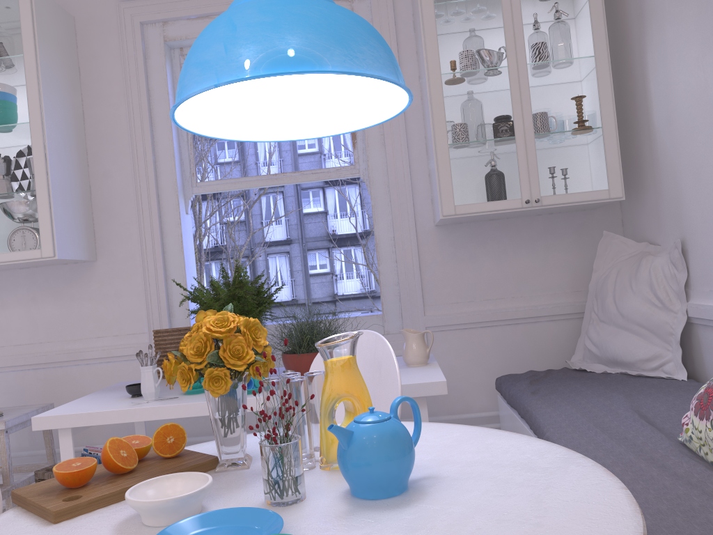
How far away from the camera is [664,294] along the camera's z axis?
256 cm

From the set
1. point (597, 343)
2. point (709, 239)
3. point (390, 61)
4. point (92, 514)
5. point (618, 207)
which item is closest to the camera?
point (92, 514)

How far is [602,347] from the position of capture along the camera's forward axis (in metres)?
2.73

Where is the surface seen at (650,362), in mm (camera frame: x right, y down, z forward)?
(1216, 393, 2552)

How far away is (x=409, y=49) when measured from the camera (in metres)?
3.20

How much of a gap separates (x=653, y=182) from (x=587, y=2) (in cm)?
86

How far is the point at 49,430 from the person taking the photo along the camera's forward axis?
3062mm

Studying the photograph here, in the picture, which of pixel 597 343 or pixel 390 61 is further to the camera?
pixel 597 343

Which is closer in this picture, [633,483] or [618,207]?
[633,483]

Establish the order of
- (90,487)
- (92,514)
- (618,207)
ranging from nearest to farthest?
(92,514) < (90,487) < (618,207)

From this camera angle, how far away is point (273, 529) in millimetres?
928

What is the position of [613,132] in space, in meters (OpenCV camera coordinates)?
(1.14, -0.60, 2.75)

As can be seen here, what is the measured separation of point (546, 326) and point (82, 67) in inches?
110

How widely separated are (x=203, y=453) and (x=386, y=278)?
77.0 inches

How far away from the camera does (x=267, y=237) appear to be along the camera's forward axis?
21.7ft

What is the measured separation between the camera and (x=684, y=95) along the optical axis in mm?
2375

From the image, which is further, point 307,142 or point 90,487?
point 307,142

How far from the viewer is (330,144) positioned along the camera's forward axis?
3.37 meters

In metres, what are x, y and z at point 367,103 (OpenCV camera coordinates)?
(0.03, -0.44, 1.65)

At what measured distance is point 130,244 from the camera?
10.7 ft

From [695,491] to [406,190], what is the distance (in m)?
2.12

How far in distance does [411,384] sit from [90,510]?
4.09ft

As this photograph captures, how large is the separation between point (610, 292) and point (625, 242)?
268 mm
